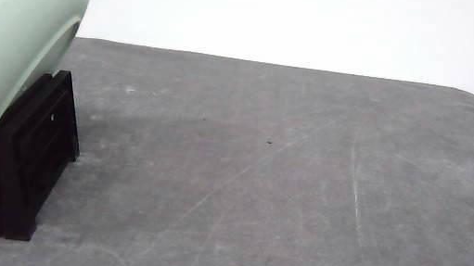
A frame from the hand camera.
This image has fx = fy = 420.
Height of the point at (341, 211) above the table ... 0.0 cm.
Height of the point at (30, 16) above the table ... 14.5 cm.
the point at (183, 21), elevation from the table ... 4.7 cm.
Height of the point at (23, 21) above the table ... 14.3 cm.
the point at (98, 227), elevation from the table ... 0.0 cm.
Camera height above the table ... 20.5 cm.
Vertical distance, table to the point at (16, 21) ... 14.3 cm.
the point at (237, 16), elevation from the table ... 6.4 cm.
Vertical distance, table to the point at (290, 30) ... 5.5 cm.
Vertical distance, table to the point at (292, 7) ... 8.8 cm.
